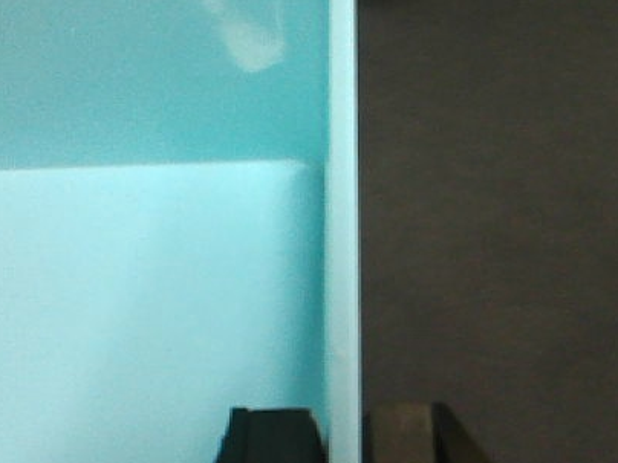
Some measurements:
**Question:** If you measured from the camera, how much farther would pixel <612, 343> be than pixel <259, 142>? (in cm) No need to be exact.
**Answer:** 23 centimeters

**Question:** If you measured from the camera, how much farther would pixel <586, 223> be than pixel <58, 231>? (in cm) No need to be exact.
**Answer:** 30 centimeters

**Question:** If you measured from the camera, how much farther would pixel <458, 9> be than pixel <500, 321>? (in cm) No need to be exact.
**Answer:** 20 centimeters

